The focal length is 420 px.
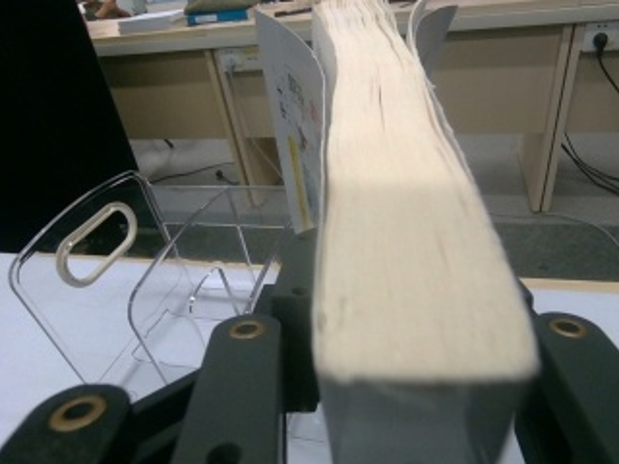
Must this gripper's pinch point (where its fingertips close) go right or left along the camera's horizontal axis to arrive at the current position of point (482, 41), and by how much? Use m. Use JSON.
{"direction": "right", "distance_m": 0.523}

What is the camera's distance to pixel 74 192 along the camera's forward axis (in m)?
1.54

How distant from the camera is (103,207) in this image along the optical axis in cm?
34.9

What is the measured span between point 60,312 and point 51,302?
10 mm

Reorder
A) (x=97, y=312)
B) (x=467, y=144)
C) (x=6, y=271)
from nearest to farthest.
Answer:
(x=97, y=312) → (x=6, y=271) → (x=467, y=144)

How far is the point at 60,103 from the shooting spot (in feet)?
4.45

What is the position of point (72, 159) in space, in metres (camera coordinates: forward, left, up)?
(1.462, 0.779, 0.240)

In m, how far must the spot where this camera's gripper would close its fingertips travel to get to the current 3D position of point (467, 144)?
2.25

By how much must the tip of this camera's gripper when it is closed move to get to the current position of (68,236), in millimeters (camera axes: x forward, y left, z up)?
(207, 191, 3)

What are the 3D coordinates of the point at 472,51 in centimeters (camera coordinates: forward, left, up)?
(129.1, -52.0, 57.4)

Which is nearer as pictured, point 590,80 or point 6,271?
point 6,271

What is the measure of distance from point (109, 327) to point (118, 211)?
0.415ft

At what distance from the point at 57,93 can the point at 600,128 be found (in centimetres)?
172.0

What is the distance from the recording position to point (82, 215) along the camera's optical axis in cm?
33.0

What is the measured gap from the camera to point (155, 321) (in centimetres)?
31.3

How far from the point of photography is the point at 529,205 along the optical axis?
160.9cm

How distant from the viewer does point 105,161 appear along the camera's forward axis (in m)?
1.47

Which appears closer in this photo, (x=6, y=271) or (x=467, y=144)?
(x=6, y=271)

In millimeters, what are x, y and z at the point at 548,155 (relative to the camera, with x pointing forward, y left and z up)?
(1427, -853, 273)

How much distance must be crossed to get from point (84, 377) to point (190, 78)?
1.48 meters

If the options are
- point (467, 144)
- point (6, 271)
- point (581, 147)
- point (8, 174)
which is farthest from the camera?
point (467, 144)

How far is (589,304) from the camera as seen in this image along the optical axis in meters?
0.35

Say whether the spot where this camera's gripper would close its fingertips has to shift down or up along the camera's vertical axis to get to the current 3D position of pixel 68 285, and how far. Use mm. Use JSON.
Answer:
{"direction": "down", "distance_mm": 32}

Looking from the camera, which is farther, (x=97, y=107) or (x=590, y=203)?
(x=590, y=203)

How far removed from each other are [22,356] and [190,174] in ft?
6.29

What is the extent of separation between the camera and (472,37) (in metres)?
1.26

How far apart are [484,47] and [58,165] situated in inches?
56.74
